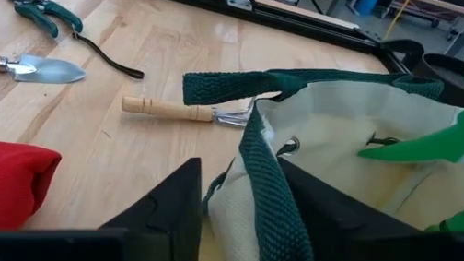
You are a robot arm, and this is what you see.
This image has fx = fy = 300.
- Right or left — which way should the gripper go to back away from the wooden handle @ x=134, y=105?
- Right.
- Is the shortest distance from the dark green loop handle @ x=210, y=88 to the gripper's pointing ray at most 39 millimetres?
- Yes.
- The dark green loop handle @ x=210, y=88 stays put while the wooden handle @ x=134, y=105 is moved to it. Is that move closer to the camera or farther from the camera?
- Closer.
